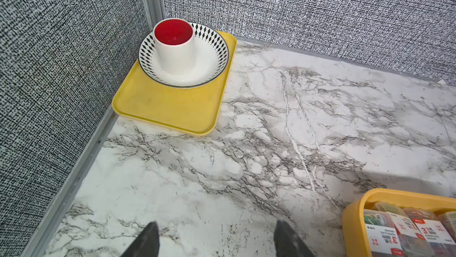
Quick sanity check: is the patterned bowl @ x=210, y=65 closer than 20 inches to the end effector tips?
Yes

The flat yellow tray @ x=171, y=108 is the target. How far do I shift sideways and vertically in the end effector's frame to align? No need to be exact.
Left: 4 inches, down: 3 inches

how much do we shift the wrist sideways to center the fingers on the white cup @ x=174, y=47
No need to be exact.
Left: 3 inches

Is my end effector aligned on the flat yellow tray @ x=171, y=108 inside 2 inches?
No

